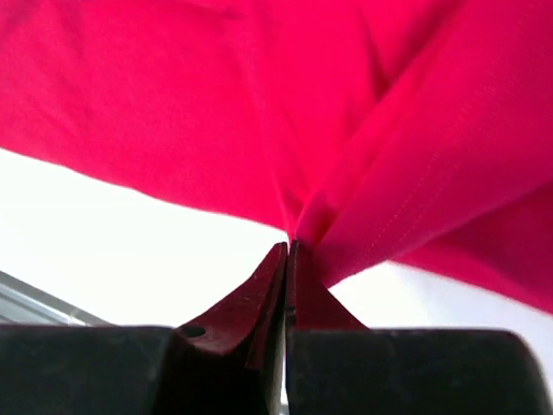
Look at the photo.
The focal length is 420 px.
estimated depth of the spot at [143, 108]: 20 centimeters
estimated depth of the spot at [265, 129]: 18 centimeters
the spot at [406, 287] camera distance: 19 centimeters
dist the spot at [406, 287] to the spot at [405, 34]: 11 centimeters
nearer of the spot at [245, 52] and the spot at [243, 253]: the spot at [245, 52]
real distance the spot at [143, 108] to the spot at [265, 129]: 6 centimeters
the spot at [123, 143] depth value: 21 centimeters
